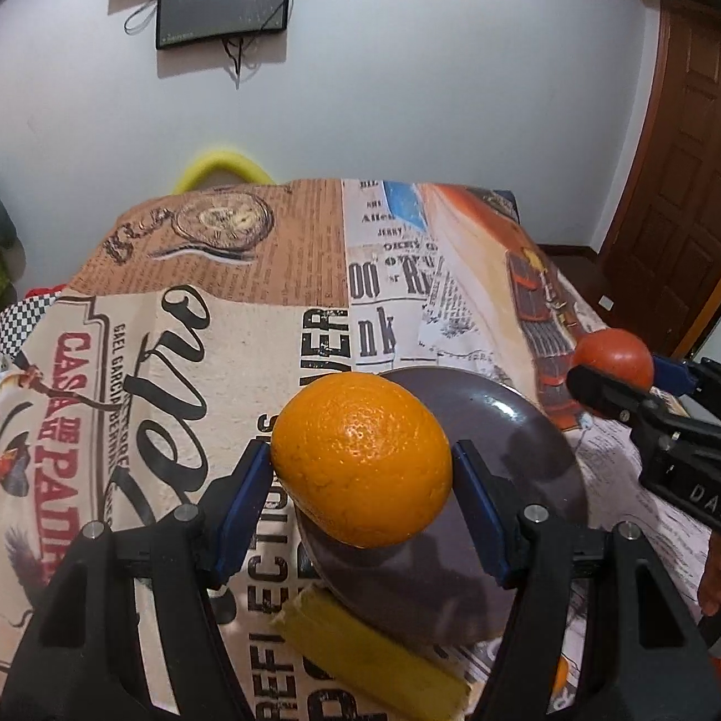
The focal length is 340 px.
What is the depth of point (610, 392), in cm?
12.1
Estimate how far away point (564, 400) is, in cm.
26.2
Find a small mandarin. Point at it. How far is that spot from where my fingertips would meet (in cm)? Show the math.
Where the fingertips would meet: pixel (362, 446), depth ≈ 13.1 cm
Small mandarin: pixel (360, 454), depth ≈ 9.4 cm
Forward = object depth − fingertip depth = 9.4 − 13.1 = -3.7 cm
Right of the fingertips ≈ 0.0 cm
Down from the fingertips ≈ -0.7 cm
Total distance = √(forward² + right² + down²) = √((-3.7)² + 0.0² + (-0.7)²) = 3.8 cm
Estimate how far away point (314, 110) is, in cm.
91.0
